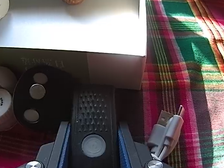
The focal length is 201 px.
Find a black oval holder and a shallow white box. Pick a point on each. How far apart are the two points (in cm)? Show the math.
Black oval holder: pixel (41, 100), depth: about 12.4 cm
Shallow white box: pixel (116, 61), depth: about 12.7 cm
Offset across the image: about 5.3 cm
Depth offset = 12.7 - 12.4 = 0.3 cm
Straight-line distance = sqrt(offset across the image^2 + depth offset^2) = sqrt(5.3^2 + 0.3^2) = 5.3 cm
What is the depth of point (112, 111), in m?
0.12
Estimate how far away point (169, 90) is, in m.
0.14
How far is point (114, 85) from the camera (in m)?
0.15
